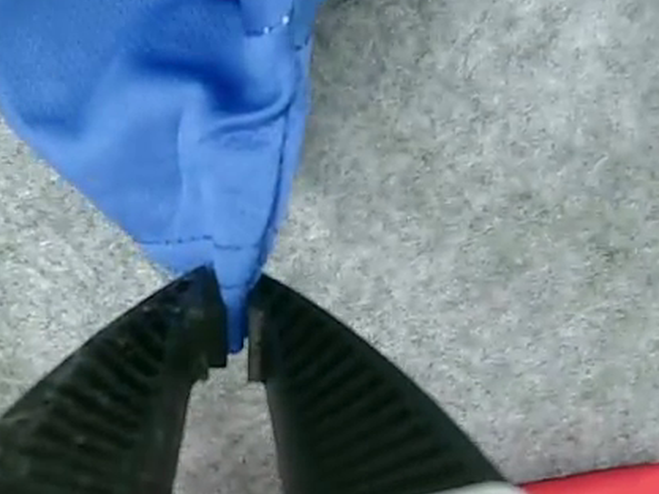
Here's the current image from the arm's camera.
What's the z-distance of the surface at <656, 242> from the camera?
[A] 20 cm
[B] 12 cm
A
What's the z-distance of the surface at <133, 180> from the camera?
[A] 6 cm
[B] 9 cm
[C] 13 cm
C
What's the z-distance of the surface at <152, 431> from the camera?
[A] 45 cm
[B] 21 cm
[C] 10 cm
C
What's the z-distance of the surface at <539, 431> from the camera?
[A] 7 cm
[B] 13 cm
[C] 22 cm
C
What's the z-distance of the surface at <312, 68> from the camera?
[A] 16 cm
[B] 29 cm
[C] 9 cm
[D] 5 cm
A
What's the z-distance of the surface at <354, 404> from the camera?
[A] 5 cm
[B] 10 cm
B
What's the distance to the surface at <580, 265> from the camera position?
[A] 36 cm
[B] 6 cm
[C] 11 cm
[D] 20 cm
D
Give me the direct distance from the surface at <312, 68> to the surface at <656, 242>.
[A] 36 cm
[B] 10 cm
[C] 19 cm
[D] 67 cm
B
